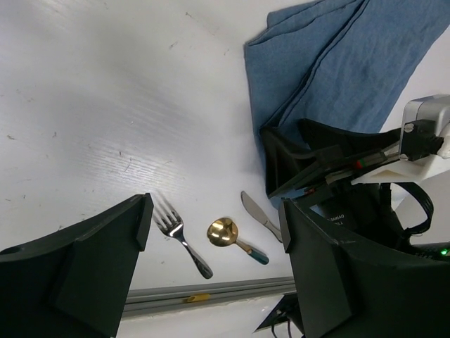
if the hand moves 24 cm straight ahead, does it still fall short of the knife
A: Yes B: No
B: No
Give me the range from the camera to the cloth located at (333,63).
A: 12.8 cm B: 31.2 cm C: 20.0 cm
B: 31.2 cm
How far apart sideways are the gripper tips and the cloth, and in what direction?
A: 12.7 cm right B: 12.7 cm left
A: 12.7 cm right
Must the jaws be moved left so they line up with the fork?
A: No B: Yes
B: Yes
